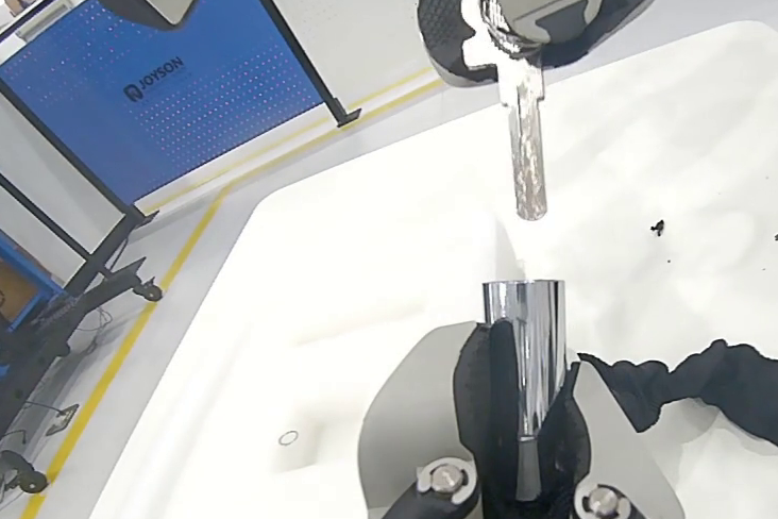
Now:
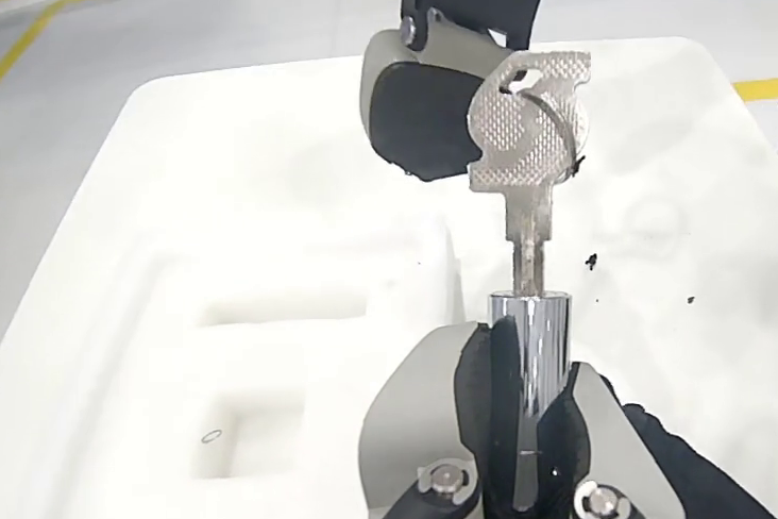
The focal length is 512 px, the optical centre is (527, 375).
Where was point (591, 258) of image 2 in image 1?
[658, 225]
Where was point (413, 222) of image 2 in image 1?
[468, 223]
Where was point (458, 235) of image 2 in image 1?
[522, 238]
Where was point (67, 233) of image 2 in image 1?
[204, 314]
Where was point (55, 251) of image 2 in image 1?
[194, 328]
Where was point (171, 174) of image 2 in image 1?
[283, 253]
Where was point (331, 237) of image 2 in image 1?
[397, 255]
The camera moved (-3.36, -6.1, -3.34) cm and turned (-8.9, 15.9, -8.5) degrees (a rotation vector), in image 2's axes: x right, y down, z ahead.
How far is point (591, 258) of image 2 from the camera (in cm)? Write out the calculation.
Match in image 1: (658, 225)
Lens distortion: small
Without the rotation = (658, 225) rotated by (8.9, -15.9, 8.5) degrees = (544, 153)
Parallax in y = 153 - 258 = -105 px
Pixels from centre = 153 - 375 = -222 px
Depth = (focal length · move down - pixels from centre · move ahead) / parallax = (512 · (-6.1) - (-222) · (-3.34)) / (-105) = (-3123.2 - 741.48) / (-105) = -3864.68 / (-105) = 36.8 cm
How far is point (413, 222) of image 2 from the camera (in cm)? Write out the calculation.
Match in image 1: (468, 223)
Lens distortion: small
Without the rotation = (468, 223) rotated by (8.9, -15.9, 8.5) degrees = (340, 97)
Parallax in y = 97 - 222 = -125 px
Pixels from centre = 97 - 375 = -278 px
Depth = (focal length · move down - pixels from centre · move ahead) / parallax = (512 · (-6.1) - (-278) · (-3.34)) / (-125) = (-3123.2 - 928.52) / (-125) = -4051.72 / (-125) = 32.4 cm
